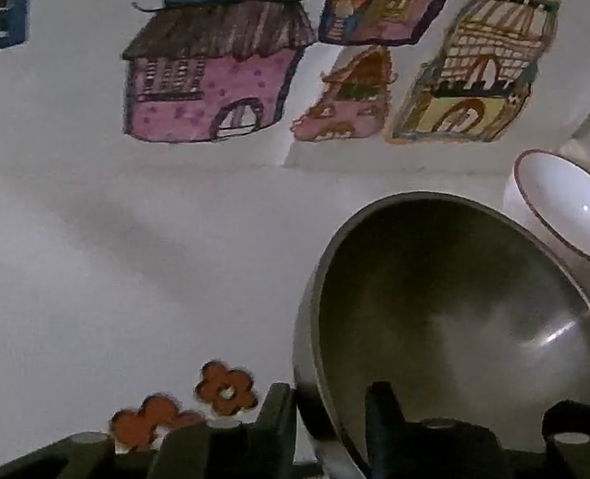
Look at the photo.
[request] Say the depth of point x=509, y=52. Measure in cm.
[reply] 30.0 cm
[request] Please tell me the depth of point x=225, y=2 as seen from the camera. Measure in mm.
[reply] 227 mm
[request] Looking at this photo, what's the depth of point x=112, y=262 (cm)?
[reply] 22.6 cm
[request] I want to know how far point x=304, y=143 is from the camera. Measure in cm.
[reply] 29.7 cm
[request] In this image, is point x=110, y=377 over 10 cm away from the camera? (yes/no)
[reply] yes
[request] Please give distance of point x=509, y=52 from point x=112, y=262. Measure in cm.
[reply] 22.3 cm
